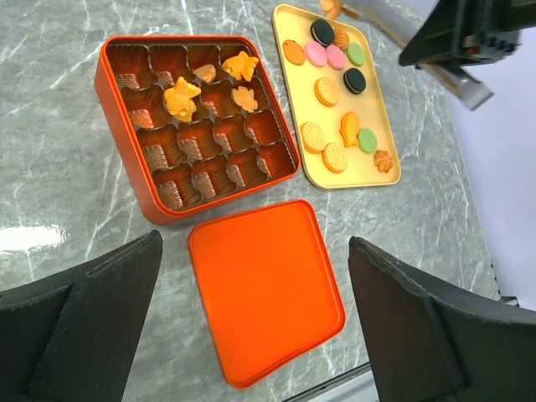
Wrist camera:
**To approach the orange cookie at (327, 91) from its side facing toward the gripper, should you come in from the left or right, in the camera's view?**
Left.

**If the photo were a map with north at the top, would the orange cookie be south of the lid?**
No.

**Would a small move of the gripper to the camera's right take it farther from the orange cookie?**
No.

